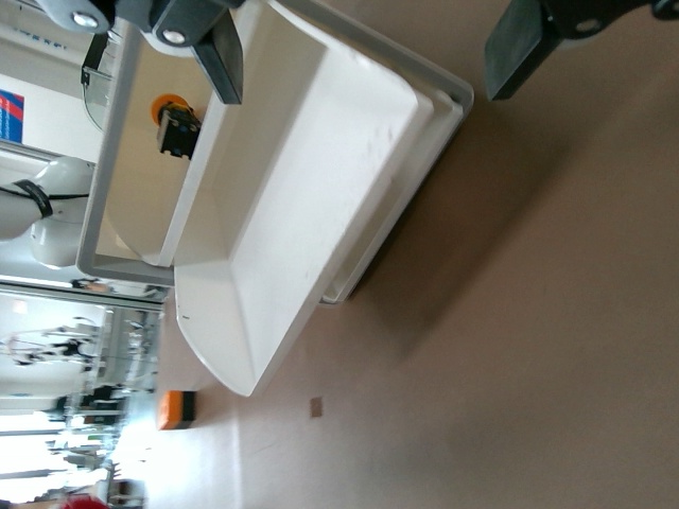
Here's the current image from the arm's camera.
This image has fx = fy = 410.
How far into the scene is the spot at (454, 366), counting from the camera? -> From the lens, the spot at (454, 366) is about 348 mm away.
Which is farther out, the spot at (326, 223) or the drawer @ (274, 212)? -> Between the spot at (326, 223) and the drawer @ (274, 212), the more distant from the lens is the drawer @ (274, 212).
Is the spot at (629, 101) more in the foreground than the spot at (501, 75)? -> No
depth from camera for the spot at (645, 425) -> The spot at (645, 425) appears at a camera distance of 229 mm.
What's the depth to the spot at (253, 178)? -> The distance between the lens and the spot at (253, 178) is 417 mm.
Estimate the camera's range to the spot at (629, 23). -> As far as I can tell, the spot at (629, 23) is 276 mm from the camera.
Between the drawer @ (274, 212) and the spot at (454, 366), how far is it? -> Going straight from the spot at (454, 366) to the drawer @ (274, 212) covers 206 mm.
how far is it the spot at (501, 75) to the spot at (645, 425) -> The spot at (645, 425) lies at a distance from the spot at (501, 75) of about 217 mm.
